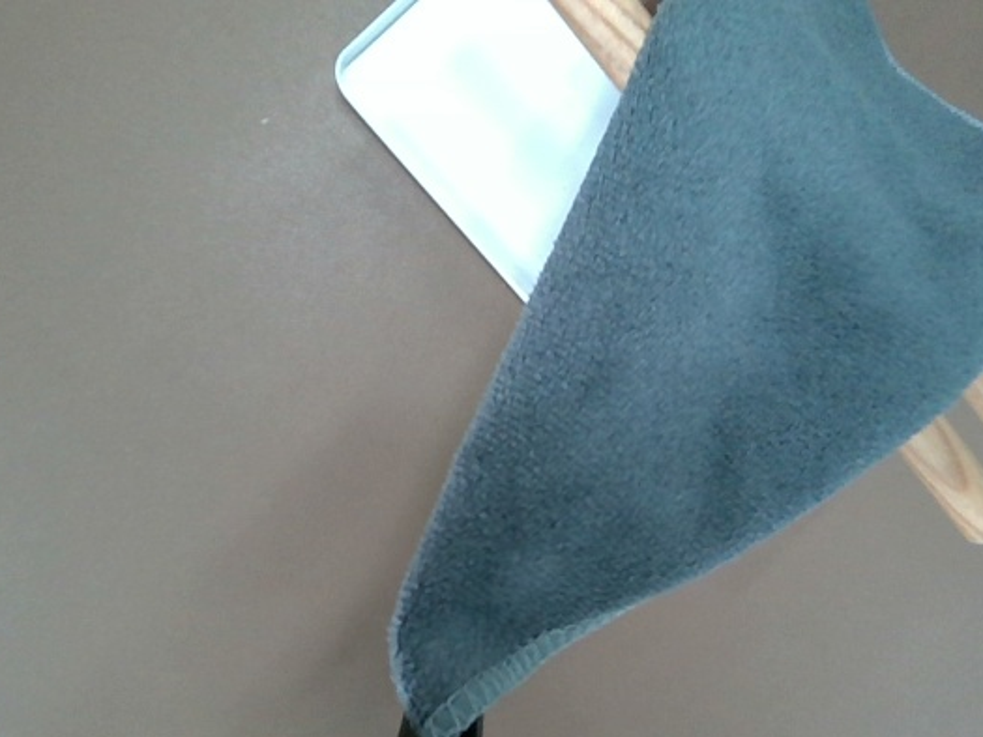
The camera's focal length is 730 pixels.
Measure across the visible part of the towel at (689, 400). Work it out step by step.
True span ≈ 9.0 cm
Opposite edges: (518, 323), (856, 476)
Span in the image = √((856 − 518)² + (476 − 323)²) = 371 px
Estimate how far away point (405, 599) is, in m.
0.148
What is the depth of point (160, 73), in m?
0.264
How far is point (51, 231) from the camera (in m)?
0.267
